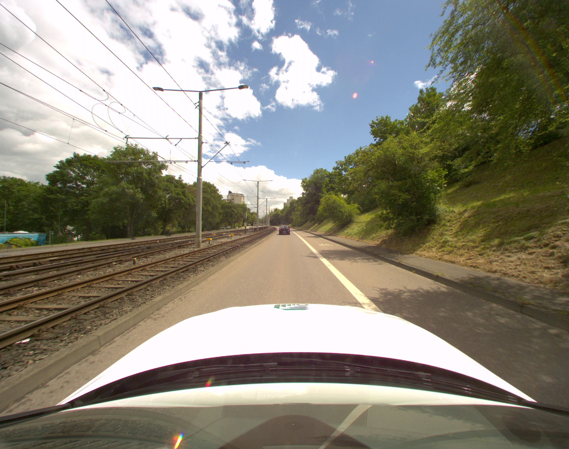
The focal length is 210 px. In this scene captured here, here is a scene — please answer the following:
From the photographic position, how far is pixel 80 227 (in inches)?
1655

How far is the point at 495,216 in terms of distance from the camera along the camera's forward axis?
318 inches

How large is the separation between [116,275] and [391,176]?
13419 mm

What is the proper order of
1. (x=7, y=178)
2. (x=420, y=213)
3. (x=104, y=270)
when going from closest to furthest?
1. (x=104, y=270)
2. (x=420, y=213)
3. (x=7, y=178)

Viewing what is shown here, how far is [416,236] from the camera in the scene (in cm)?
1116

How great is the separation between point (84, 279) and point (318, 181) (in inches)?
2057

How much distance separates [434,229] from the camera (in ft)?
34.0

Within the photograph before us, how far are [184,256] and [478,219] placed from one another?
507 inches

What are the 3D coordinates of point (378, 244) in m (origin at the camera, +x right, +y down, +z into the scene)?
(5.58, 1.29, 13.16)

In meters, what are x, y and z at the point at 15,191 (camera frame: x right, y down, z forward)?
(-62.63, -7.26, 48.80)

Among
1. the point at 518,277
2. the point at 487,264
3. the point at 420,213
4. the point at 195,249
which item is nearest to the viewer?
the point at 518,277

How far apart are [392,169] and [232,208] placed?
62.8m

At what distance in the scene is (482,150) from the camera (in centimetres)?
603

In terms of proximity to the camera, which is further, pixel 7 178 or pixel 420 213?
pixel 7 178

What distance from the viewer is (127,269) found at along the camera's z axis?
7363mm

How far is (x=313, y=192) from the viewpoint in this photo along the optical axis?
54879 mm

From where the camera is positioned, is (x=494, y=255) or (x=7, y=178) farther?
(x=7, y=178)

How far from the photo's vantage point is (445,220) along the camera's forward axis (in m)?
10.1

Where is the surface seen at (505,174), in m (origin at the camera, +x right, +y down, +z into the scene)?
(14.96, -3.33, 14.69)

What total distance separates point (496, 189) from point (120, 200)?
30537mm

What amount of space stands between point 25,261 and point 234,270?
852cm

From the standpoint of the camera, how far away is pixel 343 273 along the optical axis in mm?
6630

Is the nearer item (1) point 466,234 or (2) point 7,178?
(1) point 466,234
